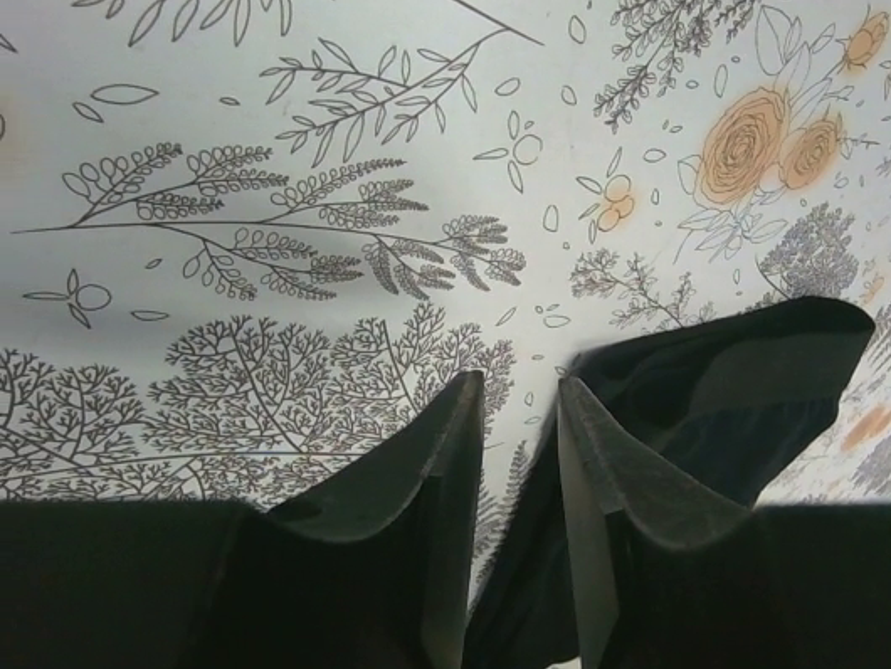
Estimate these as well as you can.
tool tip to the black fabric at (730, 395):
15.9 centimeters
